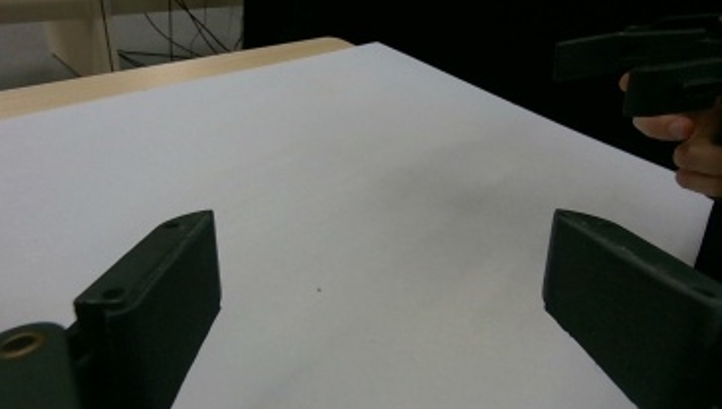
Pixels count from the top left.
<question>What depth does the camera see point <484, 173> at?</question>
<answer>45.3 cm</answer>
<question>What's the camera depth reading for point <147, 308>?</question>
<answer>6.2 cm</answer>
<question>From the camera's viewpoint, is point <365, 400> closer in than point <187, 199>?</question>
<answer>Yes</answer>
<question>What distance is point <48, 12> from the camera at?</question>
<answer>132.3 cm</answer>
